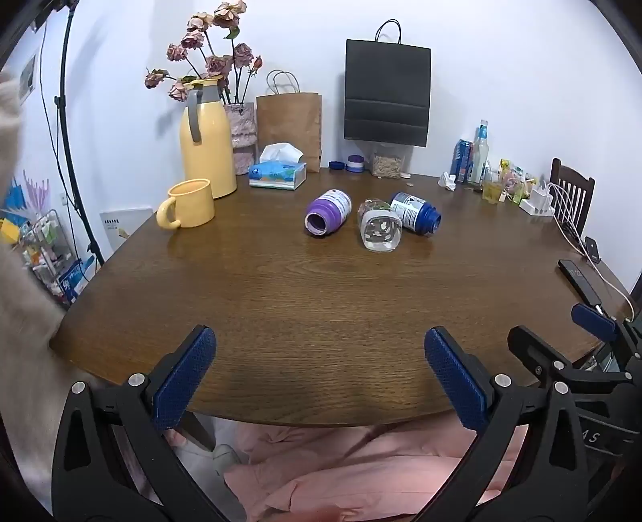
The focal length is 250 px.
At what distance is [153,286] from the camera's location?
0.31m

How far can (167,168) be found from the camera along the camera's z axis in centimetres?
82.2

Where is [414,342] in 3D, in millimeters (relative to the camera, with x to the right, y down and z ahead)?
(107, 98, 252)

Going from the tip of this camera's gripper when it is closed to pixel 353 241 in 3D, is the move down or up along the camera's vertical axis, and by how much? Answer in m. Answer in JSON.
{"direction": "up", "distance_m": 0.057}

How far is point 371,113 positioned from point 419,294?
1.786ft

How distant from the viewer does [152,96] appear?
64.1cm

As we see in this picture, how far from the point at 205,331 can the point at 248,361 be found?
0.15m

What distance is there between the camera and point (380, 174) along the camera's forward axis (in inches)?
29.26

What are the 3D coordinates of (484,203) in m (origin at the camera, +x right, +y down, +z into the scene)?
(0.511, -0.159, 0.632)

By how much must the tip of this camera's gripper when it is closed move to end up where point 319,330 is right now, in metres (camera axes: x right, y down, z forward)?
(0.001, 0.049, 0.137)

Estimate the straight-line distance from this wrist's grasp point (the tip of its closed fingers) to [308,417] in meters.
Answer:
0.12

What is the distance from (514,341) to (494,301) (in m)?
0.23

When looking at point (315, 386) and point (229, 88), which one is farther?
point (229, 88)

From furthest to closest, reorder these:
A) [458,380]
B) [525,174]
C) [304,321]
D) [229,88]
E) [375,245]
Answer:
1. [525,174]
2. [229,88]
3. [375,245]
4. [304,321]
5. [458,380]

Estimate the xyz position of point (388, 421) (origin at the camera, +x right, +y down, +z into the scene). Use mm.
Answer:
(62, 150, 181)

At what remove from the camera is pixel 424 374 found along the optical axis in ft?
0.71

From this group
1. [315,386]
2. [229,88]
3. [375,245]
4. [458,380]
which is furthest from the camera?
[229,88]

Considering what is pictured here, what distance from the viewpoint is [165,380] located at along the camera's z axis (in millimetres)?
62

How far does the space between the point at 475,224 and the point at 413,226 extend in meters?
0.21

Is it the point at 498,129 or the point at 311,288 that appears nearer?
the point at 311,288

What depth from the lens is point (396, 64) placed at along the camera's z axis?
0.52 metres

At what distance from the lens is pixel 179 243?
40.4 centimetres

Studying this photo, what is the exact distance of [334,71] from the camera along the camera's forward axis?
0.63 meters

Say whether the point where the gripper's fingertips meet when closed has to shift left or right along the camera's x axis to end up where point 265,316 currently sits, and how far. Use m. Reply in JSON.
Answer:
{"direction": "left", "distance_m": 0.063}

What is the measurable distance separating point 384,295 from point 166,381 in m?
0.29

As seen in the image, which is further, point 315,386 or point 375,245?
point 375,245

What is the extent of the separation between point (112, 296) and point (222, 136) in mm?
427
